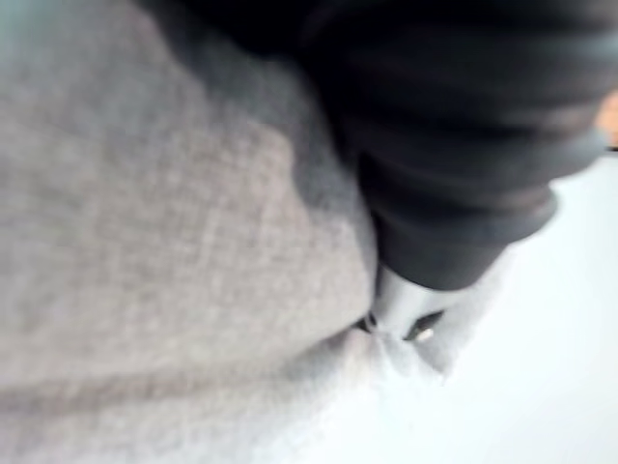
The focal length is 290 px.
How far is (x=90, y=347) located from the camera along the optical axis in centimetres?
5.3

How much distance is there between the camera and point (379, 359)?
4.04 inches

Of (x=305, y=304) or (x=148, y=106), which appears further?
(x=305, y=304)

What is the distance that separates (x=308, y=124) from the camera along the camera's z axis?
0.065 m

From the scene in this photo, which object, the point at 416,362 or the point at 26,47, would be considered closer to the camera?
the point at 26,47

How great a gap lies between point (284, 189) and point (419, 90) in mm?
32

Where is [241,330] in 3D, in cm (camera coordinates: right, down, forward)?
(-1.6, 1.9, 6.4)

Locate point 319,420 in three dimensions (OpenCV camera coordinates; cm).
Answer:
(0.1, 5.0, 8.1)

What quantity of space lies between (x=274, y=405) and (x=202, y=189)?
56 millimetres

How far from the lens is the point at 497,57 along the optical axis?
0.042m

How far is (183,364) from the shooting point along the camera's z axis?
0.201 feet

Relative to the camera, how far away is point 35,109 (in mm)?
41

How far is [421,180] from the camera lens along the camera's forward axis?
6.1cm

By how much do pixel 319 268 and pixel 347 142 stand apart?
31 mm

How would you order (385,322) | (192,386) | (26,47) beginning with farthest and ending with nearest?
(385,322)
(192,386)
(26,47)

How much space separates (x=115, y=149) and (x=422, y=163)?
0.055 metres

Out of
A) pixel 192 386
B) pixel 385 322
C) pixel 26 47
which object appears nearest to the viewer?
pixel 26 47

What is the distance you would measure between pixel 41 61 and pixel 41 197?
1.9 cm

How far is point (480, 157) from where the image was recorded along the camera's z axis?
0.053m

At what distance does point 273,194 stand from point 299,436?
0.065m

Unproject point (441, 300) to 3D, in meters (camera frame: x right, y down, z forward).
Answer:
(0.035, 0.016, 0.080)

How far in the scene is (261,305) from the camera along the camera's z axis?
64mm

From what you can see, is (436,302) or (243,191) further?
(436,302)
